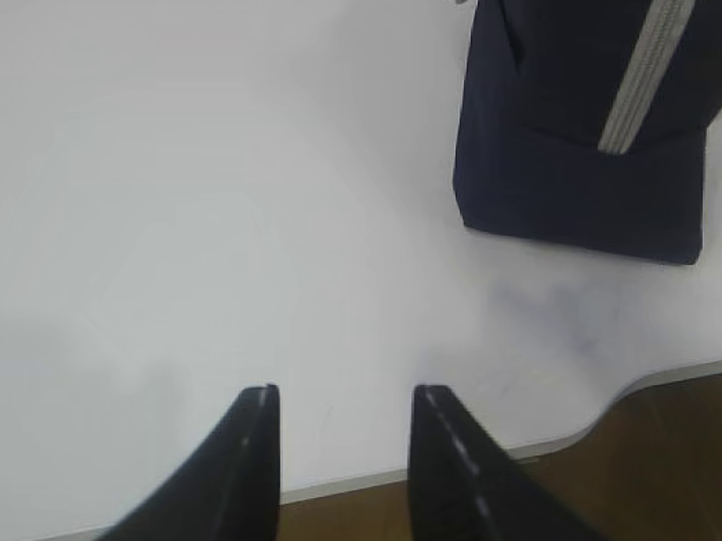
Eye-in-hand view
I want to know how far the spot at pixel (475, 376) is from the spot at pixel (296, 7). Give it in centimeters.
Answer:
37.1cm.
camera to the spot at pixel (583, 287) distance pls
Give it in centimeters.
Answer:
40.4cm.
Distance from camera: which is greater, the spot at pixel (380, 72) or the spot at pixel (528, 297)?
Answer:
The spot at pixel (380, 72).
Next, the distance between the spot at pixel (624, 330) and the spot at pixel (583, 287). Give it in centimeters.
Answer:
3.3cm.
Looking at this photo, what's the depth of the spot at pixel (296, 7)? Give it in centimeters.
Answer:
58.1cm.
